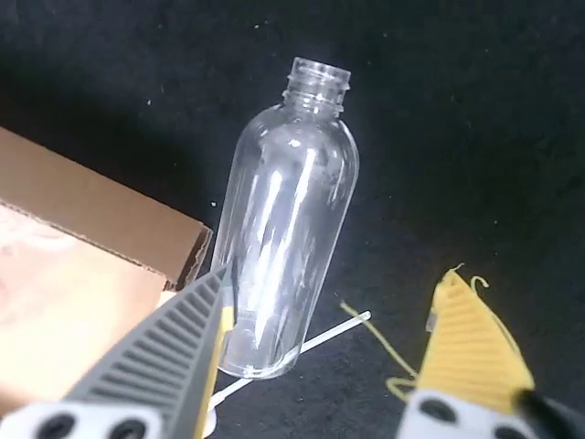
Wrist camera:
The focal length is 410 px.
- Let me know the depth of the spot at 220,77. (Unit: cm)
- around 16 centimeters
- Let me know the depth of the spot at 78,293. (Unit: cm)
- around 19 centimeters
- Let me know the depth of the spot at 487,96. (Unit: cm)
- around 16 centimeters
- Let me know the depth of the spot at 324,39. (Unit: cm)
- around 15 centimeters
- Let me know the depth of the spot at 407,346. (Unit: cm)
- around 19 centimeters
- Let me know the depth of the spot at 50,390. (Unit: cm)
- around 21 centimeters
